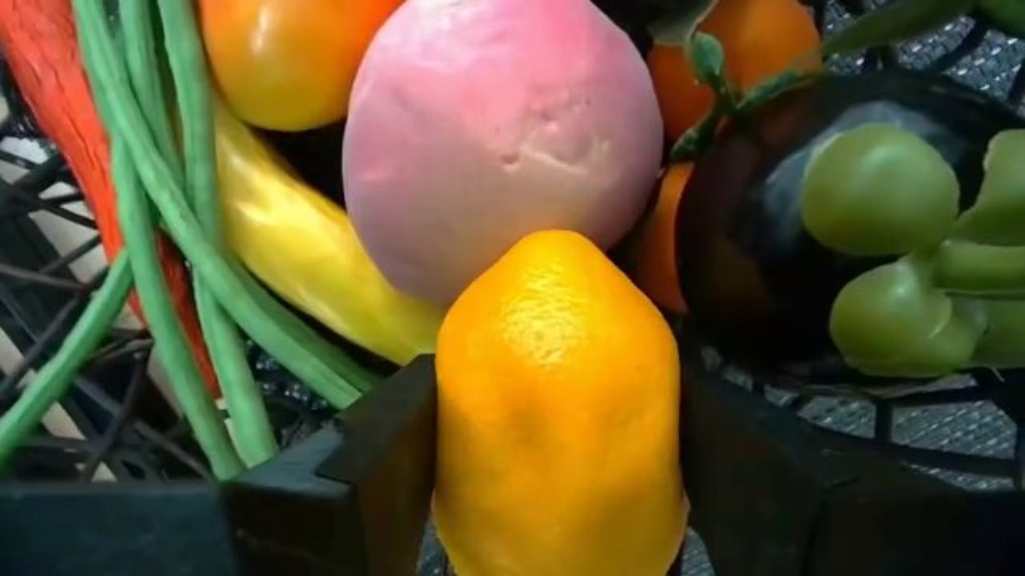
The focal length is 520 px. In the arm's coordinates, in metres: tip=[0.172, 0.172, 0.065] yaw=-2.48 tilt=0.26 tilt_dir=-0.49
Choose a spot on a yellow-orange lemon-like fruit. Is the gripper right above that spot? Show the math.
Yellow-orange lemon-like fruit: at (558, 400)
Where the gripper would land: (563, 382)
Gap right in the image ≈ -0.001 m
Gap up in the image ≈ 0.004 m
Image right, in the arm's axes = (cos(yaw), sin(yaw)) = (cos(-2.48), sin(-2.48)) = (-0.789, -0.614)
Image up, in the arm's axes = (-sin(yaw), cos(yaw)) = (0.614, -0.789)
Move = gap right × image right + gap up × image up = -0.001 × (-0.789, -0.614) + 0.004 × (0.614, -0.789) = (0.003, -0.003) m
New position = tip + move = (0.172, 0.172) + (0.003, -0.003) = (0.175, 0.169) m
Distance to move = √(0.003² + (-0.003)²) = 0.004 m
Lined up (within 0.02 m)? 0.004 < 0.02, so yes
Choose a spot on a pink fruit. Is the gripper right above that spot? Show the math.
Pink fruit: at (497, 136)
Where the gripper would land: (563, 382)
Gap right in the image ≈ -0.014 m
Gap up in the image ≈ 0.052 m
Image right, in the arm's axes = (cos(yaw), sin(yaw)) = (cos(-2.48), sin(-2.48)) = (-0.789, -0.614)
Image up, in the arm's axes = (-sin(yaw), cos(yaw)) = (0.614, -0.789)
Move = gap right × image right + gap up × image up = -0.014 × (-0.789, -0.614) + 0.052 × (0.614, -0.789) = (0.043, -0.032) m
New position = tip + move = (0.172, 0.172) + (0.043, -0.032) = (0.215, 0.140) m
Distance to move = √(0.043² + (-0.032)²) = 0.054 m
Lined up (within 0.02 m)? 0.054 ≥ 0.02, so no
